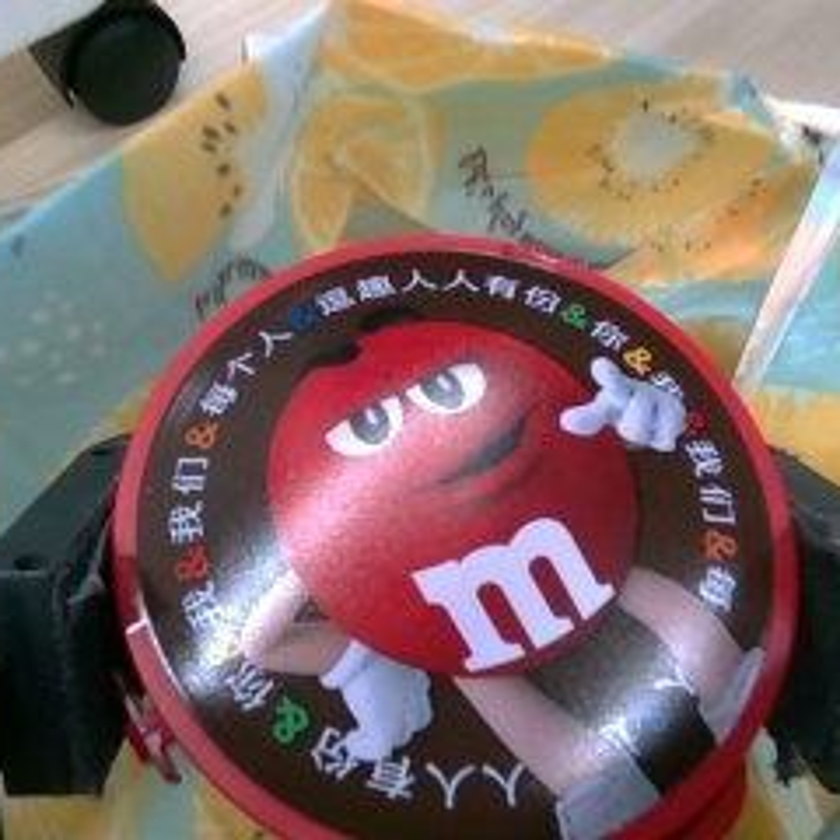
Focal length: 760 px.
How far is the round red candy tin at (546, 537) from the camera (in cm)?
7.0
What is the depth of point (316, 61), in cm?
10.1
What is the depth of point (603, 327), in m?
0.077
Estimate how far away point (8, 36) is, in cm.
16.8
